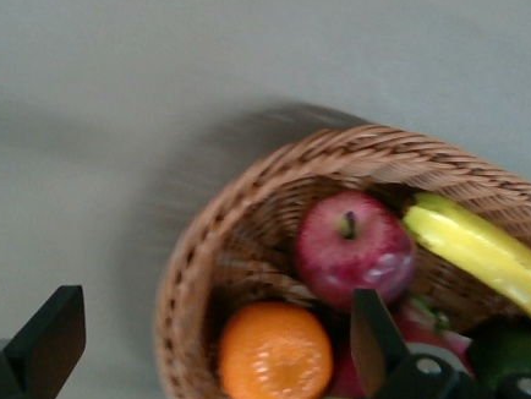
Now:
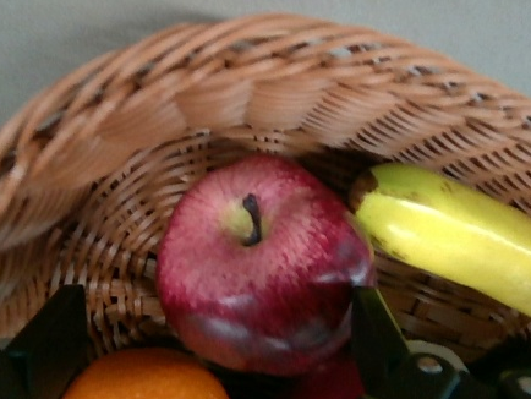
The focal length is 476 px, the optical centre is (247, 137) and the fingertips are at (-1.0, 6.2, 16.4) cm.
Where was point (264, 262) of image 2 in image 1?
[360, 246]
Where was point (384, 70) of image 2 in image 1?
[424, 154]
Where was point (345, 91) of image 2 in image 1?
[402, 163]
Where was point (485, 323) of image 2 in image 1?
[477, 305]
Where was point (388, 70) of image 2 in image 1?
[426, 154]
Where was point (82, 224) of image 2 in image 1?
[240, 227]
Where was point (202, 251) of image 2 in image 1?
[326, 241]
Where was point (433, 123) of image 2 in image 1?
[448, 180]
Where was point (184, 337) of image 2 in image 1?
[314, 287]
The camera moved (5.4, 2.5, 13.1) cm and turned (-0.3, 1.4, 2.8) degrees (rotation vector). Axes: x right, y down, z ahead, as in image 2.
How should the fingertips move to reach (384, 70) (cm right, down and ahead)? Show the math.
In image 1: (424, 154)
Lens distortion: small
Without the rotation = (424, 154) rotated by (0.3, -1.4, -2.8) degrees = (411, 143)
Disparity in y = 143 − 70 = 73 px
Pixels from centre = 143 − 137 = 6 px
Depth = (focal length × move down − pixels from centre × move ahead) / disparity = (476 × 2.5 − 6 × 13.1) / 73 = (1190 − 78.6) / 73 = 1111.4 / 73 = 15.2 cm
Right of the camera = (x − centre x) × depth / focal length = (384 − 247) × 15.2 / 476 = 4.4 cm
Down from the camera = (y − centre y) × depth / focal length = (70 − 137) × 15.2 / 476 = -2.1 cm
From the fingertips = (right, down, depth) − fingertips = (4.4, -2.1, 15.2) − (-1.0, 6.2, 16.4) = (5.4, -8.3, -1.2) cm
Between the fingers? no
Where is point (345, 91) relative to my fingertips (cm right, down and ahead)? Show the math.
In image 1: (402, 163)
Lens distortion: small
Without the rotation = (402, 163) rotated by (0.3, -1.4, -2.8) degrees = (390, 153)
Disparity in y = 153 − 91 = 62 px
Pixels from centre = 153 − 137 = 16 px
Depth = (focal length × move down − pixels from centre × move ahead) / disparity = (476 × 2.5 − 16 × 13.1) / 62 = (1190 − 209.6) / 62 = 980.4 / 62 = 15.8 cm
Right of the camera = (x − centre x) × depth / focal length = (345 − 247) × 15.8 / 476 = 3.3 cm
Down from the camera = (y − centre y) × depth / focal length = (91 − 137) × 15.8 / 476 = -1.5 cm
From the fingertips = (right, down, depth) − fingertips = (3.3, -1.5, 15.8) − (-1.0, 6.2, 16.4) = (4.3, -7.7, -0.6) cm
Between the fingers? no
